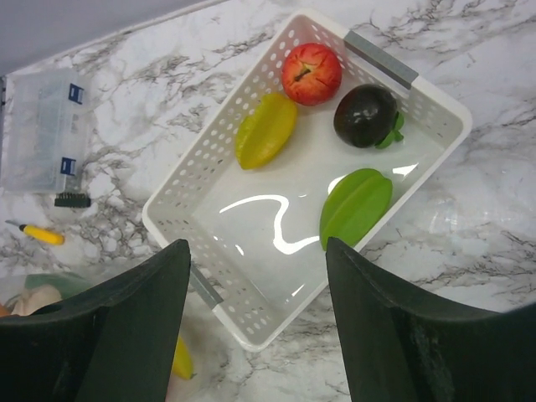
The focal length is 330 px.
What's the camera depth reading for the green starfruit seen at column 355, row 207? 12.9 in.
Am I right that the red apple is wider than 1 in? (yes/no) Yes.
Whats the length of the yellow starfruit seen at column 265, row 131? 3.7 in.
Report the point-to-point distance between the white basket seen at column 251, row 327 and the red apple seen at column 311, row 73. 10.7 in.
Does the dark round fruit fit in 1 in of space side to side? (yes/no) No.
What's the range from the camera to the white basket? 13.5 in.
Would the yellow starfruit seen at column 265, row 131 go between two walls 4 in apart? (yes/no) Yes.
